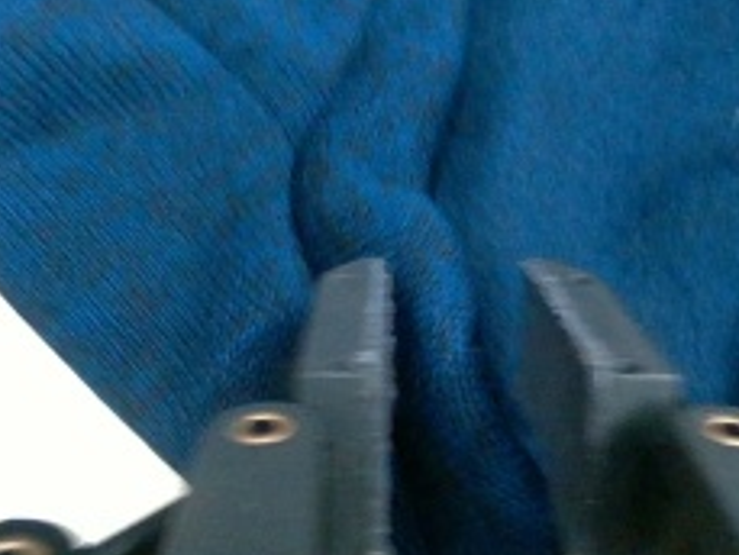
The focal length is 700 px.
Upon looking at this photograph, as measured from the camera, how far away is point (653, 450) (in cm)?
7.0

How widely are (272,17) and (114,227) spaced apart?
0.058 m

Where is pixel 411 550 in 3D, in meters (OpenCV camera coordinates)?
(0.006, 0.037, 0.094)

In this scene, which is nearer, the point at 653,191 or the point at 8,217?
the point at 8,217

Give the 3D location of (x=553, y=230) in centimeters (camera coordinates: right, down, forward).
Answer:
(3.4, -0.9, 12.7)

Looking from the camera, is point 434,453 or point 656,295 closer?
point 434,453

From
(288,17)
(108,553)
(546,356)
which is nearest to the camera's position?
(108,553)

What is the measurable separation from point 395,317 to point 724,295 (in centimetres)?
6.7

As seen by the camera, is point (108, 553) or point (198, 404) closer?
point (108, 553)

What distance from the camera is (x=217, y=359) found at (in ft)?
0.326

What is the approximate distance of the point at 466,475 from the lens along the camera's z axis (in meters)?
0.092

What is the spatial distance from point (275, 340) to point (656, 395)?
0.168 feet

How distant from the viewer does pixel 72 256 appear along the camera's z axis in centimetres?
10.4

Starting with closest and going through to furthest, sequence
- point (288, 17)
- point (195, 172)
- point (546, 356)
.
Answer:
point (546, 356), point (195, 172), point (288, 17)

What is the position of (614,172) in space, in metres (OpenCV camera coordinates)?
(0.050, -0.021, 0.141)

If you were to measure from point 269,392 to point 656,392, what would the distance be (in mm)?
51

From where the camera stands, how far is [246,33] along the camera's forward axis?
0.135 m

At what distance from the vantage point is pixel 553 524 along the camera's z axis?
0.089 meters

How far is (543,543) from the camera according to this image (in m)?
0.089

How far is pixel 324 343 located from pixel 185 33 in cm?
7.9

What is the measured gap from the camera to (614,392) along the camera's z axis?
7.2 centimetres

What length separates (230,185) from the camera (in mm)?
113

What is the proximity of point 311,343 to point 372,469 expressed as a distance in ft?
0.051
